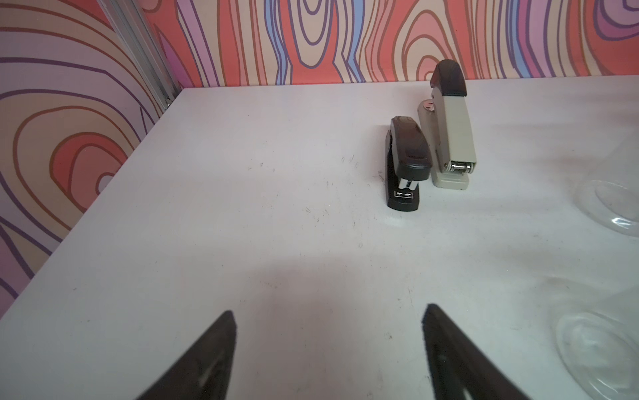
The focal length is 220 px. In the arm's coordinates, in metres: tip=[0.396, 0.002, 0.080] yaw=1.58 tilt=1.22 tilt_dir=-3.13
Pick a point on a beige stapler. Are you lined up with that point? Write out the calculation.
Beige stapler: pixel (450, 139)
Going straight down, the gripper lands at: (321, 355)
Offset right in the image ≈ 0.125 m
Offset up in the image ≈ 0.158 m
Image right, in the arm's axes = (cos(yaw), sin(yaw)) = (cos(1.58), sin(1.58)) = (-0.009, 1.000)
Image up, in the arm's axes = (-sin(yaw), cos(yaw)) = (-1.000, -0.009)
Move = offset right × image right + offset up × image up = 0.125 × (-0.009, 1.000) + 0.158 × (-1.000, -0.009) = (-0.159, 0.124) m
New position = tip + move = (0.396, 0.002) + (-0.159, 0.124) = (0.237, 0.126) m
Length of the move = √((-0.159)² + 0.124²) = 0.202 m
Lined up (within 0.02 m)? 0.202 ≥ 0.02, so no
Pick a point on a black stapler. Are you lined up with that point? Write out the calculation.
Black stapler: pixel (408, 162)
Going straight down, the gripper lands at: (321, 355)
Offset right in the image ≈ 0.072 m
Offset up in the image ≈ 0.116 m
Image right, in the arm's axes = (cos(yaw), sin(yaw)) = (cos(1.58), sin(1.58)) = (-0.009, 1.000)
Image up, in the arm's axes = (-sin(yaw), cos(yaw)) = (-1.000, -0.009)
Move = offset right × image right + offset up × image up = 0.072 × (-0.009, 1.000) + 0.116 × (-1.000, -0.009) = (-0.117, 0.071) m
New position = tip + move = (0.396, 0.002) + (-0.117, 0.071) = (0.279, 0.073) m
Length of the move = √((-0.117)² + 0.071²) = 0.137 m
Lined up (within 0.02 m)? 0.137 ≥ 0.02, so no
